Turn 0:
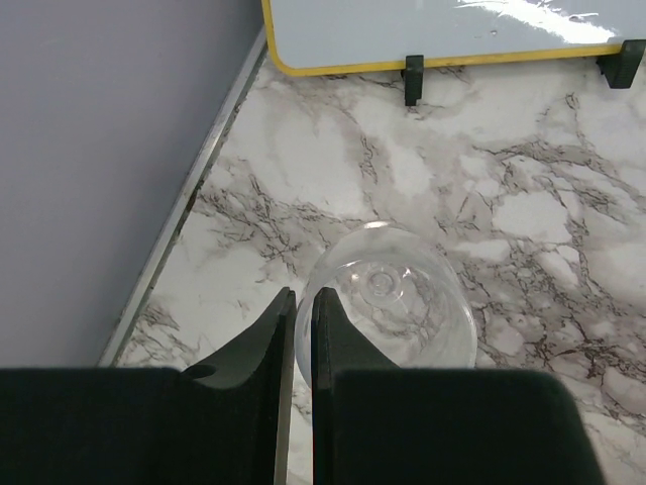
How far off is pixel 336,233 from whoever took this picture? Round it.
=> I'd estimate 34 centimetres.
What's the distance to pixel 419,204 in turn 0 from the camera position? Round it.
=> I'd say 32 centimetres.
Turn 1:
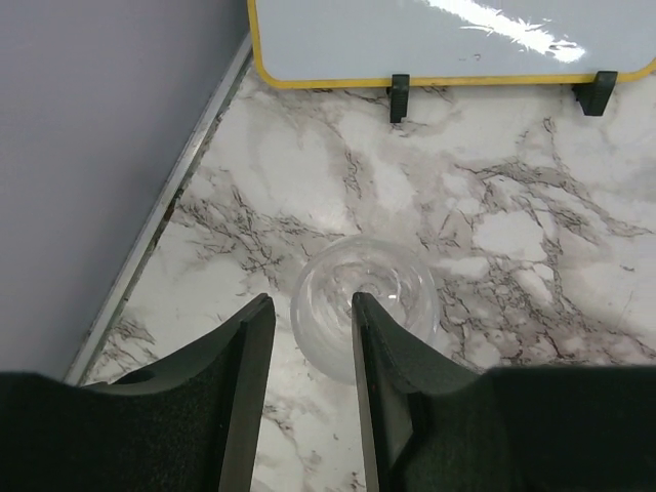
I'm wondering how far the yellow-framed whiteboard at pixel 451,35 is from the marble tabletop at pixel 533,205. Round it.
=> They're about 14 centimetres apart.
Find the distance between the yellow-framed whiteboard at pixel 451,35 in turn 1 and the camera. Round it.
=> Roughly 29 centimetres.
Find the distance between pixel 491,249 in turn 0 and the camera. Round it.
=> Roughly 31 centimetres from the viewpoint.
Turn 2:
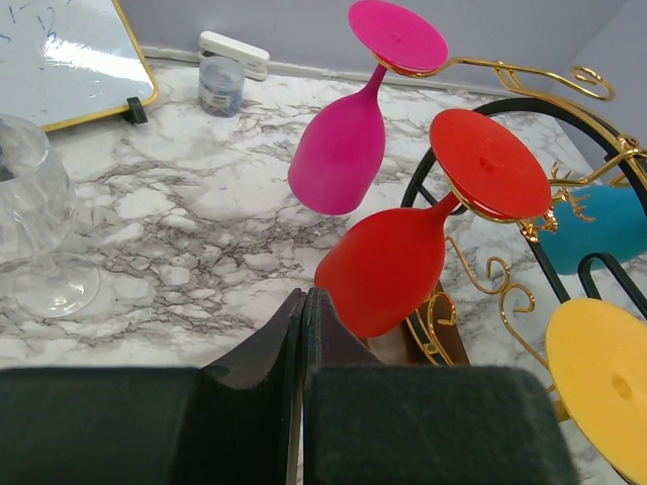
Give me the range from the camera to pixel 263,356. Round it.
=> Around 8 centimetres.
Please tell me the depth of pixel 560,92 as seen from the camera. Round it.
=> Close to 90 centimetres.
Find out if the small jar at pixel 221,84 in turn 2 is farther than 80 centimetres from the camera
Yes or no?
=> No
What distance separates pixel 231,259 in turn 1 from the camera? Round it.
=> Looks like 35 centimetres.
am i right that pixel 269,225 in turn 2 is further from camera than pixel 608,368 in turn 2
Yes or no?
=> Yes
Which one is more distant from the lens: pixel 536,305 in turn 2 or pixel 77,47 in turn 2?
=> pixel 536,305 in turn 2
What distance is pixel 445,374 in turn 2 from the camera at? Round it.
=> About 3 centimetres.
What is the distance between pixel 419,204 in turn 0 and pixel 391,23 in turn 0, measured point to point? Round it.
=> Straight line: 14 centimetres.
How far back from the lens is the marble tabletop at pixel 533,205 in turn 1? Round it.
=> The marble tabletop at pixel 533,205 in turn 1 sits about 32 centimetres away.
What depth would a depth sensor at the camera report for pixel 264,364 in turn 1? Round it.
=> Approximately 13 centimetres.
